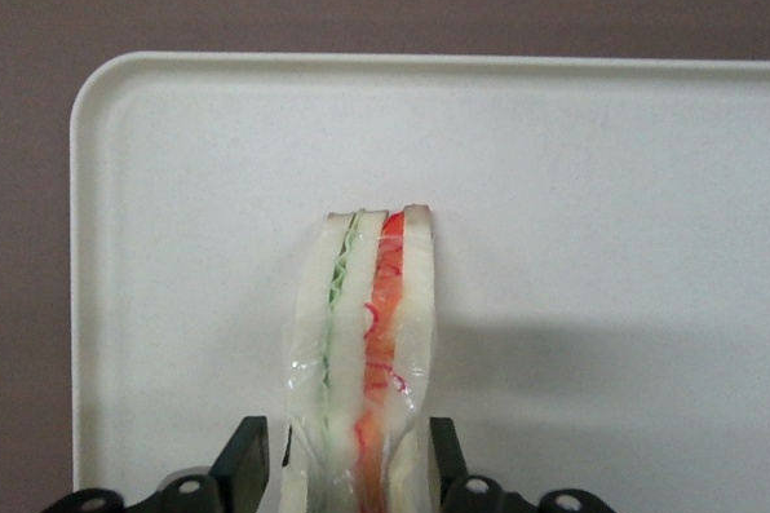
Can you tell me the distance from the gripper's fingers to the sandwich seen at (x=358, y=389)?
16 millimeters

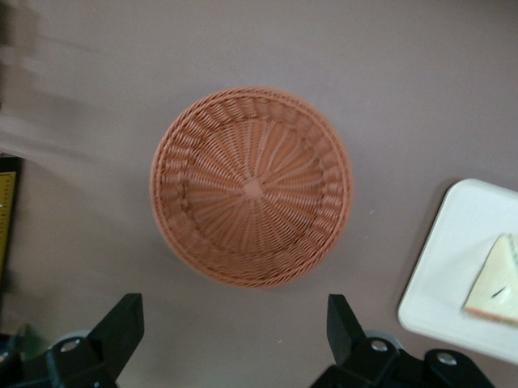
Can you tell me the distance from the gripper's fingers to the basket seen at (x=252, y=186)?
337 millimeters

